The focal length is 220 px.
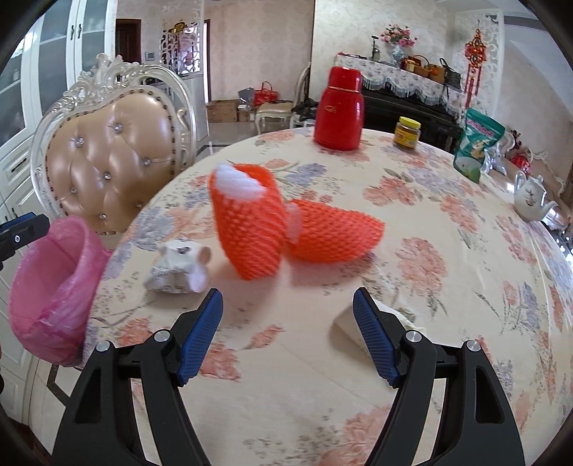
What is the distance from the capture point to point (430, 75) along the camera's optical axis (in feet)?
5.113

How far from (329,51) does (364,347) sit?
278.7 centimetres

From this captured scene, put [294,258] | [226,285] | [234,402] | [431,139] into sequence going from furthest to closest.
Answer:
[431,139], [294,258], [226,285], [234,402]

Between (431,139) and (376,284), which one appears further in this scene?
(431,139)

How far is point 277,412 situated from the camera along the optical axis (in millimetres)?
146

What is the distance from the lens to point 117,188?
45.1cm

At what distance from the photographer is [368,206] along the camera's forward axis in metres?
0.377

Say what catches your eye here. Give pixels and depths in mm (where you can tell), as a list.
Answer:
- red thermos [340, 108]: 495 mm
- green bag [478, 147]
- crumpled white wrapper [179, 265]: 201 mm
- white teapot [530, 194]
- orange foam net [258, 229]
- cream paper scrap [351, 323]

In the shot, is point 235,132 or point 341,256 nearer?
point 341,256

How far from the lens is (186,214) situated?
13.18 inches

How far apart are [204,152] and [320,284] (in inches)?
114.16

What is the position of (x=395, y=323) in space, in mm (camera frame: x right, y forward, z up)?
(45, 79, -36)

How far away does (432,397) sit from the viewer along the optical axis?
0.469 ft

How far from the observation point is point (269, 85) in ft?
10.561

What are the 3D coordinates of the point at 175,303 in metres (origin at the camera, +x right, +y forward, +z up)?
(-0.126, 0.217, -0.075)

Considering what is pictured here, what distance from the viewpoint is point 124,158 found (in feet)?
1.395

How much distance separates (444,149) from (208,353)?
9.800ft

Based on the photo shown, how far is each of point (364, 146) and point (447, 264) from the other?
1.524ft
